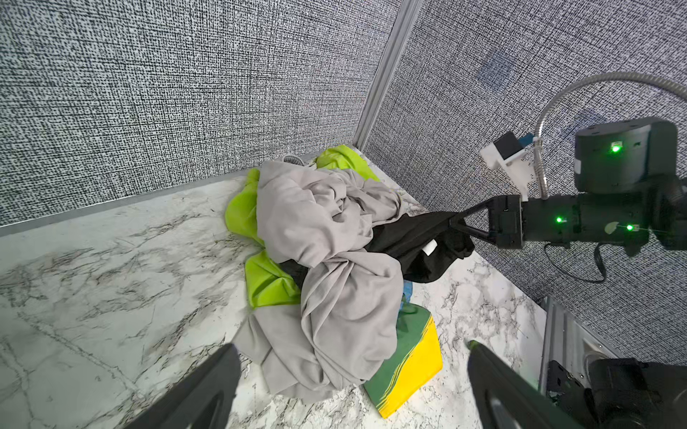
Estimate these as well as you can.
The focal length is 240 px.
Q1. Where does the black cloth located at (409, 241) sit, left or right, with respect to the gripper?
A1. right

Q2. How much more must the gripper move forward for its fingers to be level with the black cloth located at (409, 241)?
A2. 26.6 cm

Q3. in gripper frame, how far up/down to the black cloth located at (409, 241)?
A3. 11.4 cm down

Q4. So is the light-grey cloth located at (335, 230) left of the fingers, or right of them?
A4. left

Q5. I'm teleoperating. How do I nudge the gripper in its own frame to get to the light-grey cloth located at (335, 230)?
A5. 2.0 cm left, 7.3 cm down, 22.9 cm forward

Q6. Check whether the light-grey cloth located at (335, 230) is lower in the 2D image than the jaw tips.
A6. no

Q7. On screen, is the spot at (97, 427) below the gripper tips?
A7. yes

